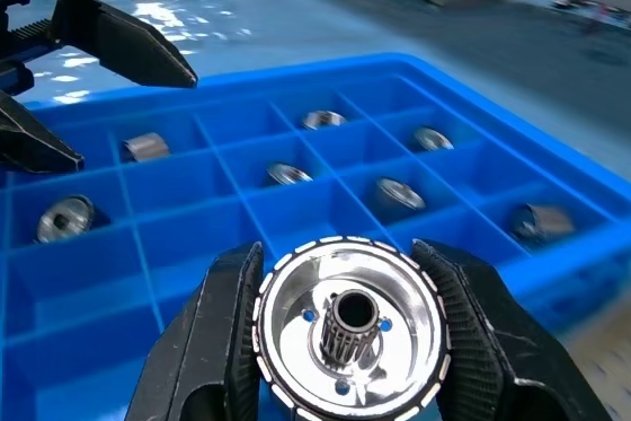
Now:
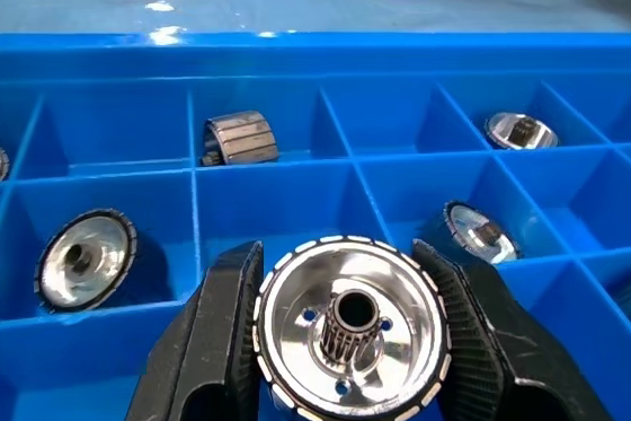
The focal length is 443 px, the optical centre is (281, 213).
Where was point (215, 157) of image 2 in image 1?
[131, 160]
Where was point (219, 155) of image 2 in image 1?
[133, 159]
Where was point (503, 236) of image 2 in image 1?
[306, 179]
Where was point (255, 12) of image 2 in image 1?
hidden
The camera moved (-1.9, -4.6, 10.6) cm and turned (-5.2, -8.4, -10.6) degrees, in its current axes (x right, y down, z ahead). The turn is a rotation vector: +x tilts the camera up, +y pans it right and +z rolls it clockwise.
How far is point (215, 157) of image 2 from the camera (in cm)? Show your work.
Same point in image 1: (131, 160)
Lens distortion: small
Corrected for the turn = (131, 160) rotated by (5.2, 8.4, 10.6) degrees = (214, 101)
Shift in y = 101 - 157 = -56 px
Pixels from centre = 101 - 213 = -112 px
Depth = (focal length · move down - pixels from centre · move ahead) / shift = (443 · (-4.6) - (-112) · 10.6) / (-56) = (-2037.8 - (-1187.2)) / (-56) = -850.6 / (-56) = 15.2 cm
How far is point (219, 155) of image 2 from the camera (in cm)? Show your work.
Same point in image 1: (133, 159)
Lens distortion: small
Corrected for the turn = (133, 159) rotated by (5.2, 8.4, 10.6) degrees = (216, 100)
Shift in y = 100 - 155 = -55 px
Pixels from centre = 100 - 213 = -113 px
Depth = (focal length · move down - pixels from centre · move ahead) / shift = (443 · (-4.6) - (-113) · 10.6) / (-55) = (-2037.8 - (-1197.8)) / (-55) = -840 / (-55) = 15.3 cm
